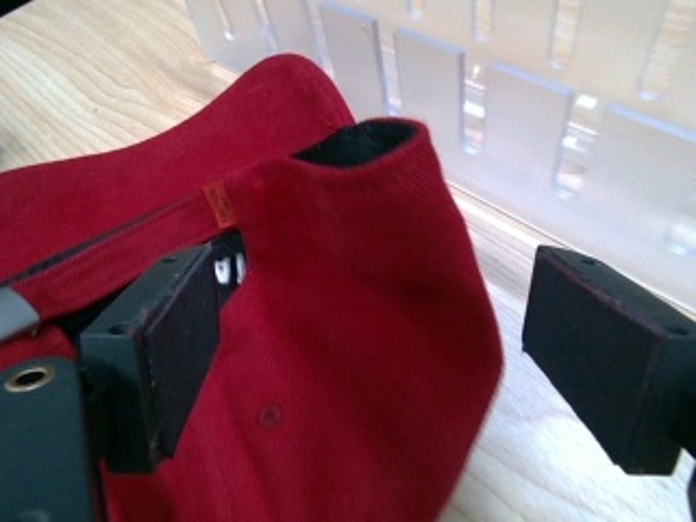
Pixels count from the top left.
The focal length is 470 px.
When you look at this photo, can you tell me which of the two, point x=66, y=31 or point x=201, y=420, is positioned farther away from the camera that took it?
Point x=66, y=31.

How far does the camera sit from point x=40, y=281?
17.0 cm.

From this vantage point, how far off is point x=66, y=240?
20.0 cm.

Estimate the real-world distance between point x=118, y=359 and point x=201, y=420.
9.3 cm.

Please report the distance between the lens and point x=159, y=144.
23.0 cm.

